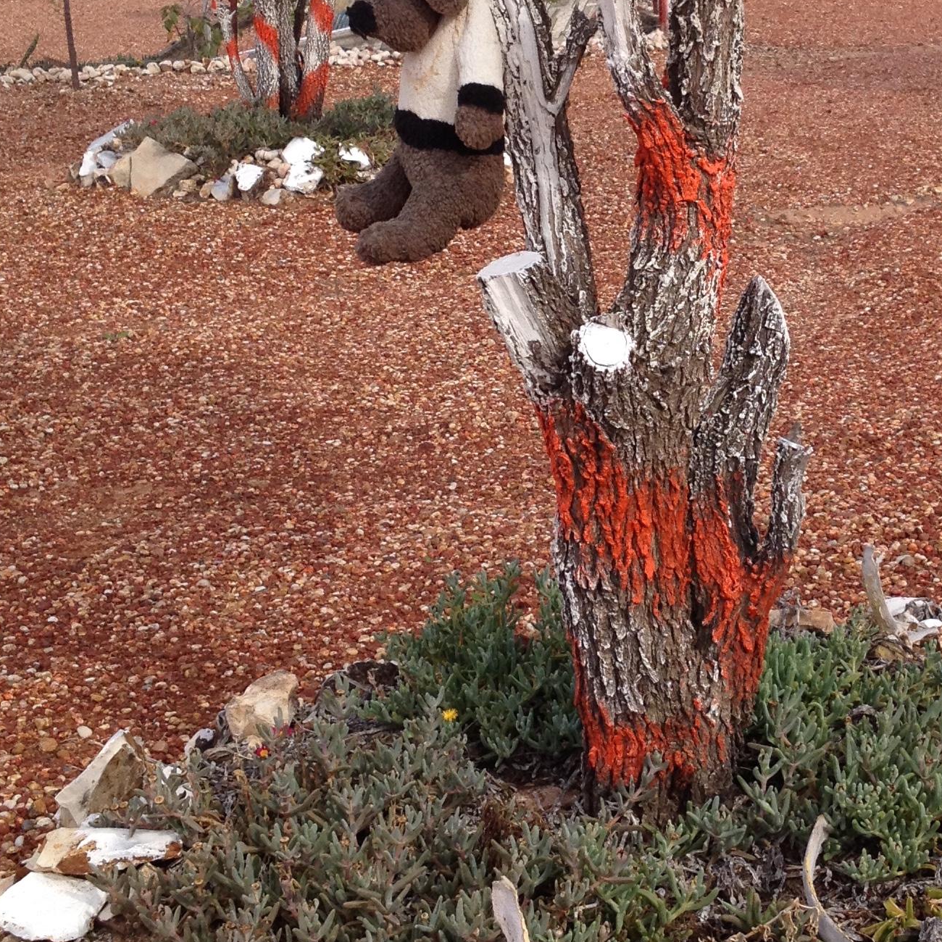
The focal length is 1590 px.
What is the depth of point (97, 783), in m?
3.162
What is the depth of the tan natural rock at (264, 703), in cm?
343.8
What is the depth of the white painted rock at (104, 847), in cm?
297.7
